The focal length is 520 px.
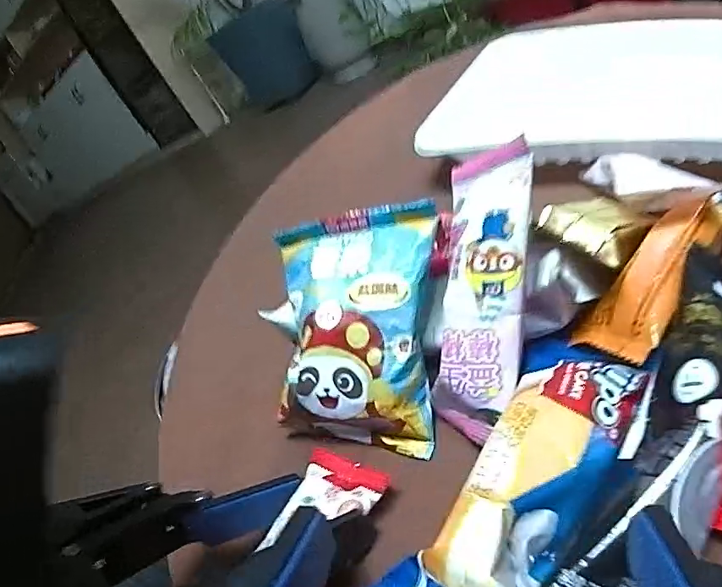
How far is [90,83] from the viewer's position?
295.7 centimetres

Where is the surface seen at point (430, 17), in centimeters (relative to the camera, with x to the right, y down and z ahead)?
(22.2, -114.7, 191.8)

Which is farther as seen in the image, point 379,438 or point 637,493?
point 379,438

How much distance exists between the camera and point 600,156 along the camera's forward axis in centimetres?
26.5

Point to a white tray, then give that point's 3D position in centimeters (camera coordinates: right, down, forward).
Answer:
(645, 72), at (21.7, -19.2, 35.1)

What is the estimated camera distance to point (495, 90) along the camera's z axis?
1.370ft

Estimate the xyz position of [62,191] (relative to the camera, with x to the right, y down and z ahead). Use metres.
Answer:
(-2.637, -0.965, 3.939)

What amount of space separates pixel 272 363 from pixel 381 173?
0.187 meters

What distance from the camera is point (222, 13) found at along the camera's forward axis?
2.363 meters

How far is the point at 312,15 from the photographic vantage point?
6.847 ft

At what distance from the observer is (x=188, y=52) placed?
8.664ft

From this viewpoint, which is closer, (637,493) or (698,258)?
(637,493)

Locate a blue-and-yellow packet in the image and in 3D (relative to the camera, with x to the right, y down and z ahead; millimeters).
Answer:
(535, 461), at (58, 56, 160)

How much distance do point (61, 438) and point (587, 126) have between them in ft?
6.354

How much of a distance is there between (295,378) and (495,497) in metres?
0.122

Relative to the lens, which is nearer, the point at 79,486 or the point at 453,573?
the point at 453,573

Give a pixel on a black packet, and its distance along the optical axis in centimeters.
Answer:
(704,376), 14.0 centimeters

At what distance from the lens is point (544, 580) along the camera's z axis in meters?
0.133

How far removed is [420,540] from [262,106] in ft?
8.785

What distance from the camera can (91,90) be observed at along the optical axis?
9.846 feet
